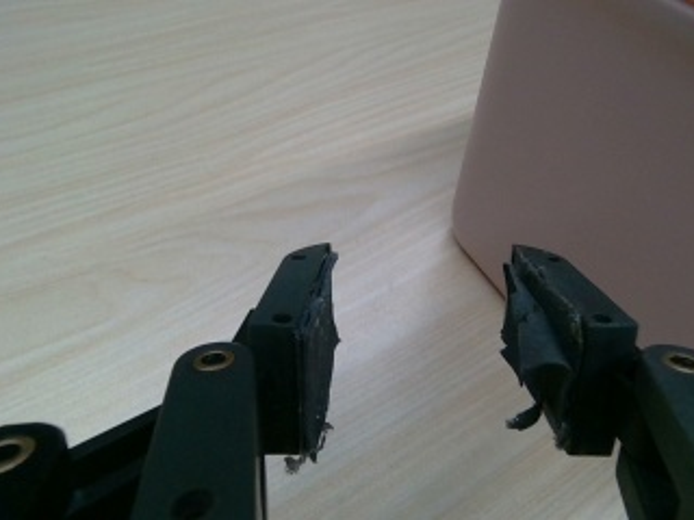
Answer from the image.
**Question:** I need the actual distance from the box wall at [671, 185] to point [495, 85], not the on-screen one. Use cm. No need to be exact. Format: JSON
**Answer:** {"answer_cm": 6}

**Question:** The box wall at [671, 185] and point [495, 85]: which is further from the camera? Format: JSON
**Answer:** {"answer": "point [495, 85]"}

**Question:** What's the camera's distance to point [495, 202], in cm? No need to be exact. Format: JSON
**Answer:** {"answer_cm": 17}

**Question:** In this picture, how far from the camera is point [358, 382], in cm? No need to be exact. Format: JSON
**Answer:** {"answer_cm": 18}

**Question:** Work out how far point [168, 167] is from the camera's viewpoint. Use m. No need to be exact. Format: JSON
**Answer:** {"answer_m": 0.25}

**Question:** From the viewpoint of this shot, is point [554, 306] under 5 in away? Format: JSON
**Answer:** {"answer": true}

